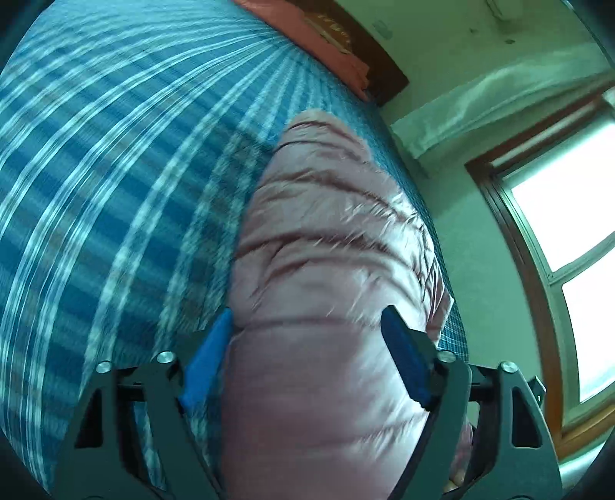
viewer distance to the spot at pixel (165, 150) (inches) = 6.3
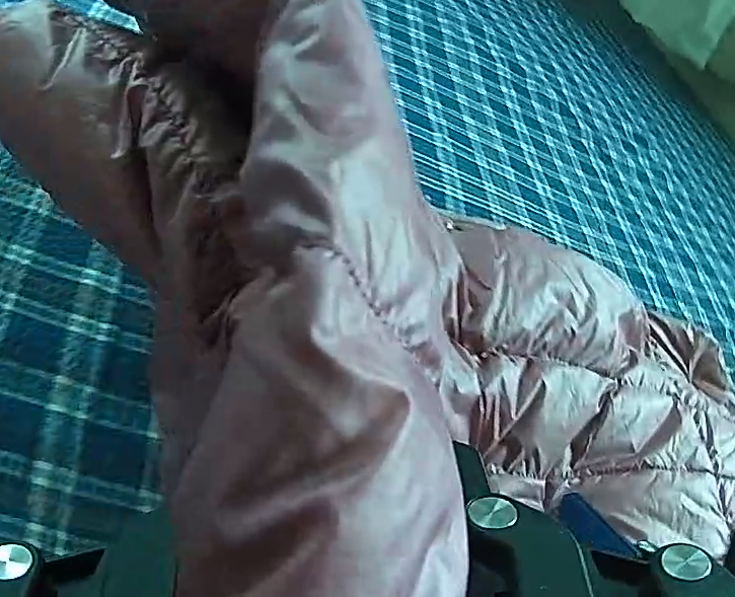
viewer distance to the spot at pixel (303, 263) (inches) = 3.6
